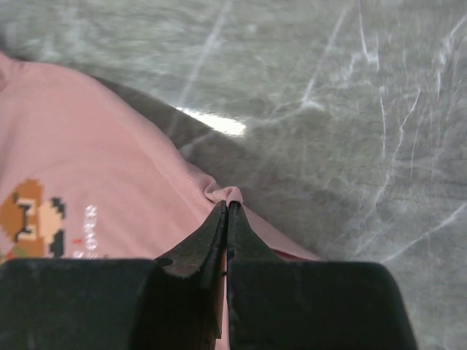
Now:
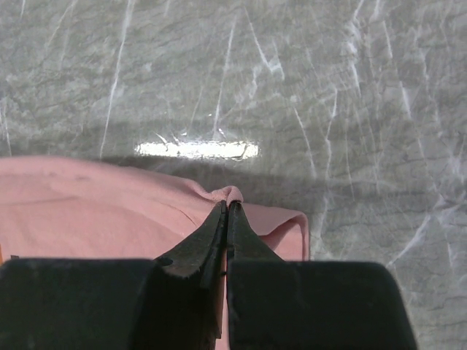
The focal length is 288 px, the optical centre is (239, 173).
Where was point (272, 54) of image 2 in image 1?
[373, 47]
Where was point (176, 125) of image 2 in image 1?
[268, 87]
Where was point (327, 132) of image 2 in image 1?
[403, 123]
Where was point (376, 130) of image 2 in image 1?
[443, 130]
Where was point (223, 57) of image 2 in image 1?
[328, 38]
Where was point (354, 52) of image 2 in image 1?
[443, 63]
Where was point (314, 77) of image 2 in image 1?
[404, 75]
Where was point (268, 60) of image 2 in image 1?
[368, 51]
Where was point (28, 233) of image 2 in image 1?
[85, 157]
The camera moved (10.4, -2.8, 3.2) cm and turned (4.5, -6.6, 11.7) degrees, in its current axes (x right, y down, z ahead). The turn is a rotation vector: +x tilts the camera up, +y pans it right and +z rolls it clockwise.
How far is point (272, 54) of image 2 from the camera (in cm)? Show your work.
In image 1: (373, 47)
Lens distortion: small
Corrected for the turn = (373, 47) rotated by (-4.5, 6.6, -11.7) degrees = (382, 39)
Disparity in x = 382 - 272 = 110 px
Pixels from centre = 382 - 239 = 143 px
Depth = (focal length * move right - pixels from centre * move ahead) / disparity = (288 * 10.4 - 143 * 3.2) / 110 = (2995.2 - 457.6) / 110 = 2537.6 / 110 = 23.1 cm
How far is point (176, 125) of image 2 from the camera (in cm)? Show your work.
In image 1: (268, 87)
Lens distortion: small
Corrected for the turn = (268, 87) rotated by (-4.5, 6.6, -11.7) degrees = (285, 103)
Disparity in x = 285 - 176 = 109 px
Pixels from centre = 285 - 239 = 46 px
Depth = (focal length * move right - pixels from centre * move ahead) / disparity = (288 * 10.4 - 46 * 3.2) / 109 = (2995.2 - 147.2) / 109 = 2848 / 109 = 26.1 cm
